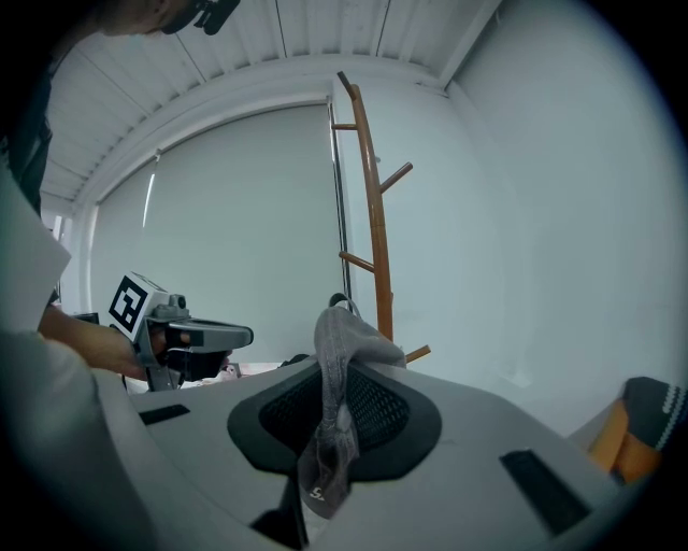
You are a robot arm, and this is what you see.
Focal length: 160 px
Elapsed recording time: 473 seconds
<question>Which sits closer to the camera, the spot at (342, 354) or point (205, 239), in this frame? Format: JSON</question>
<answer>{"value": "spot at (342, 354)"}</answer>
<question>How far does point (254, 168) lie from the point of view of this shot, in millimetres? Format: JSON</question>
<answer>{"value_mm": 822}</answer>
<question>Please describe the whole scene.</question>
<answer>This is a wide fisheye view of a pale room with a ribbed white ceiling and a large covered window or blind. A wooden stand with pegs is near the wall, and a person is on the left. Grey fabric lies over the dark mesh part in front of the camera.</answer>
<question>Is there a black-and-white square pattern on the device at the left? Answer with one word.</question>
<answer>Yes</answer>
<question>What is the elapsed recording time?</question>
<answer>473 seconds</answer>
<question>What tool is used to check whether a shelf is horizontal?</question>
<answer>A spirit level</answer>
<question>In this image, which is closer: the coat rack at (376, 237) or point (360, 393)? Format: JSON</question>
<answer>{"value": "point (360, 393)"}</answer>
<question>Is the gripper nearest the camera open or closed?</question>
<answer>It looks closed.</answer>
